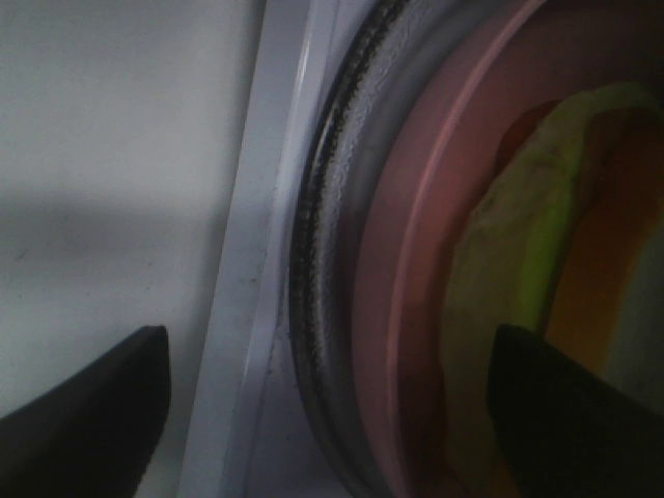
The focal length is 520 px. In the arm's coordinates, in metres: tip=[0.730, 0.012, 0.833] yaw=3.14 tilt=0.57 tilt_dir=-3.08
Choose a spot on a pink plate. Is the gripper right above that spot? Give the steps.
Pink plate: at (535, 54)
Going straight down, the gripper lands at: (264, 305)
Gap right in the picture: about 0.093 m
Gap up in the picture: about 0.069 m
Picture right, in the arm's axes = (cos(yaw), sin(yaw)) = (cos(3.14), sin(3.14)) = (-1.000, 0.002)
Picture up, in the arm's axes = (-sin(yaw), cos(yaw)) = (-0.002, -1.000)
Move = gap right * picture right + gap up * picture up = 0.093 * (-1.000, 0.002) + 0.069 * (-0.002, -1.000) = (-0.093, -0.069) m
New position = tip + move = (0.730, 0.012) + (-0.093, -0.069) = (0.637, -0.057) m
Length of the move = sqrt((-0.093)^2 + (-0.069)^2) = 0.116 m
Lined up (within 0.02 m)? 0.116 >= 0.02, so no
